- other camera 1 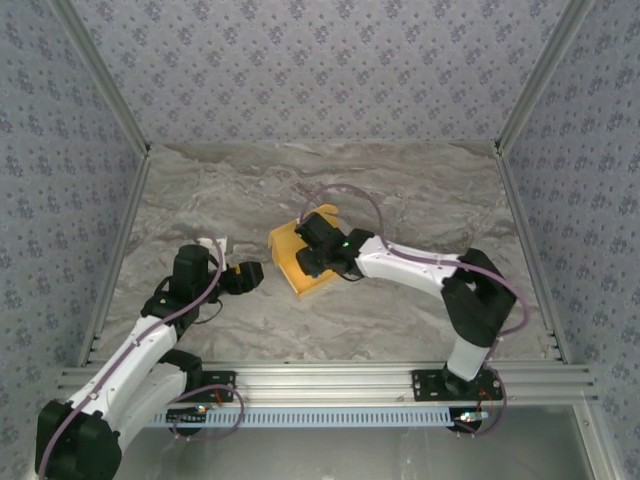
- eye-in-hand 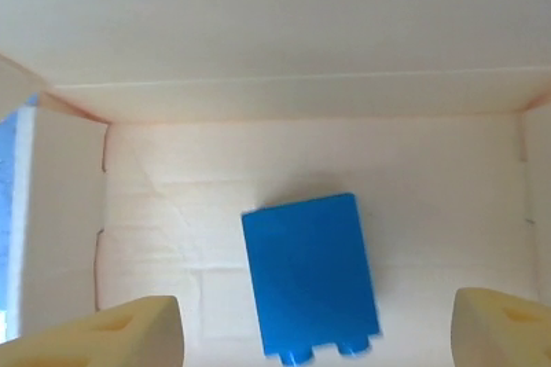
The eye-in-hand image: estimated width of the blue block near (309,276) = 32 millimetres
